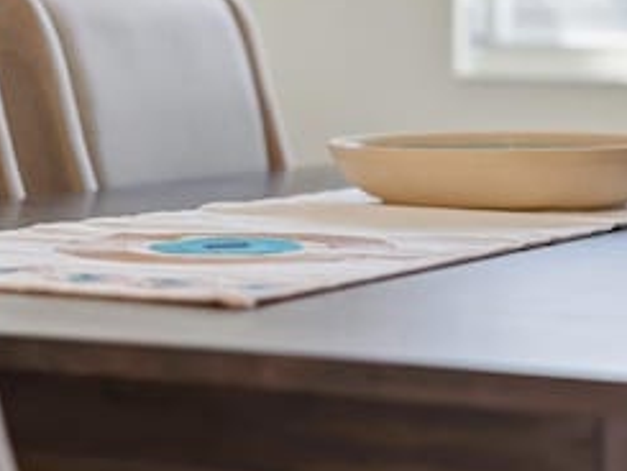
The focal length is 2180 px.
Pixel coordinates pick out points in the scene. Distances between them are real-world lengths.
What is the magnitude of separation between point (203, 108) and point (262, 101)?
0.51 feet

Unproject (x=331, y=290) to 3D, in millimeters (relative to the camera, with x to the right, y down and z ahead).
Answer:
(11, 34, 1336)

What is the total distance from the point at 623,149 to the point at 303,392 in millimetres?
891

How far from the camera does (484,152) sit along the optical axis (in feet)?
6.26

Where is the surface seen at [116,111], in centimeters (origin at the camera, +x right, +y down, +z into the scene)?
(-25, -16, 275)

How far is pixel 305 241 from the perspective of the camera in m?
1.64

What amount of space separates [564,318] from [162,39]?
1.72m

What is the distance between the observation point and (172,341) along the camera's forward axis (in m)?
1.12

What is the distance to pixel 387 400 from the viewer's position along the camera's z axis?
105 centimetres

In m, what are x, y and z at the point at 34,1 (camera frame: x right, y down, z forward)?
(-0.33, -0.28, 2.65)

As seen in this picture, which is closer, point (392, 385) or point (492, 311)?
point (392, 385)

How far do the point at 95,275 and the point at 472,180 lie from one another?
60cm

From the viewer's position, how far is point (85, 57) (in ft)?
8.87

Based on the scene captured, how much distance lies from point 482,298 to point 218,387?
271 mm

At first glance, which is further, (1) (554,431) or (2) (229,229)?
(2) (229,229)

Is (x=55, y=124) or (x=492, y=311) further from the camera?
(x=55, y=124)

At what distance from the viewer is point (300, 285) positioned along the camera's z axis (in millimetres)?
1333

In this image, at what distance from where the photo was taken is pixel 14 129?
104 inches

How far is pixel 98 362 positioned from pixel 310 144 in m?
3.50

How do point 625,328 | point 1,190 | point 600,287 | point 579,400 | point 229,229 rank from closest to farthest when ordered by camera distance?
point 579,400
point 625,328
point 600,287
point 229,229
point 1,190

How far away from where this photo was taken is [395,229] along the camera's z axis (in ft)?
5.76

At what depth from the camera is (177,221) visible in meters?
1.86

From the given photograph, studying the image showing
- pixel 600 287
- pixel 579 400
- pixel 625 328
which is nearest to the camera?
pixel 579 400
